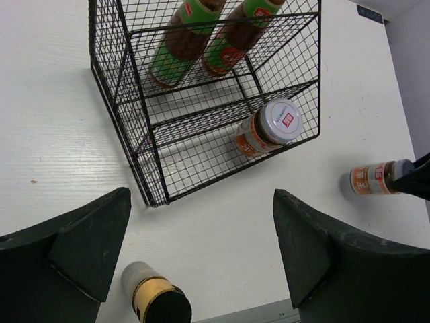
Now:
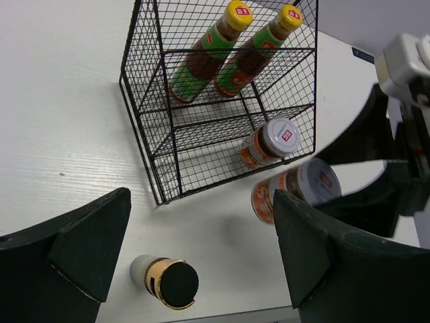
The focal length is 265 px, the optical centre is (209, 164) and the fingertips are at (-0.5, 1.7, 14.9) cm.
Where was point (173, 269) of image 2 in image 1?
[161, 300]
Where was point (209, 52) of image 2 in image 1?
[189, 28]
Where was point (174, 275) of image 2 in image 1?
[162, 309]
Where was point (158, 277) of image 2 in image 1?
[144, 308]
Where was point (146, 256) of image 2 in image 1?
[137, 266]
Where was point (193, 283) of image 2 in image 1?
[185, 318]
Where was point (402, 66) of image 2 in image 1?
out of view
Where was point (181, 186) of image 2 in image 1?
[168, 187]
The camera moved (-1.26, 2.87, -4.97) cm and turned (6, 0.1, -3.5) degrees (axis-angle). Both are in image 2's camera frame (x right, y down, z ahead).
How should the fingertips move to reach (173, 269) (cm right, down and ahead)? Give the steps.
In image 1: (161, 300)
Lens distortion: small
Corrected for the turn = (161, 300) rotated by (-6, -0.1, 3.5) degrees = (148, 334)
Disparity in y = 334 − 269 = 65 px
Pixels from centre = 334 − 164 = 170 px
Depth = (focal length × move down − pixels from centre × move ahead) ÷ disparity = (265 × 2.87 − 170 × (-4.97)) ÷ 65 = (760.55 − (-844.9)) ÷ 65 = 1605.45 ÷ 65 = 24.7 cm
Right of the camera = (x − centre x) × depth ÷ focal length = (173 − 209) × 24.7 ÷ 265 = -3.4 cm
Down from the camera = (y − centre y) × depth ÷ focal length = (269 − 164) × 24.7 ÷ 265 = 9.8 cm
Offset = (right, down, depth) − fingertips = (-3.4, 9.8, 24.7) − (-0.5, 1.7, 14.9) = (-2.9, 8.1, 9.8) cm
Is that point where the fingertips would close? no
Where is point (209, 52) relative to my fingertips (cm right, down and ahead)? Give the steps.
In image 1: (189, 28)
Lens distortion: small
Corrected for the turn = (189, 28) rotated by (-6, -0.1, 3.5) degrees = (197, 60)
Disparity in x = 197 − 209 = -12 px
Pixels from centre = 197 − 209 = -12 px
Depth = (focal length × move right − pixels from centre × move ahead) ÷ disparity = (265 × (-1.26) − (-12) × (-4.97)) ÷ (-12) = (-333.9 − 59.64) ÷ (-12) = -393.54 ÷ (-12) = 32.8 cm
Right of the camera = (x − centre x) × depth ÷ focal length = (209 − 209) × 32.8 ÷ 265 = 0.0 cm
Down from the camera = (y − centre y) × depth ÷ focal length = (52 − 164) × 32.8 ÷ 265 = -13.9 cm
Offset = (right, down, depth) − fingertips = (0.0, -13.9, 32.8) − (-0.5, 1.7, 14.9) = (0.5, -15.6, 17.9) cm
Is that point where the fingertips would close? no
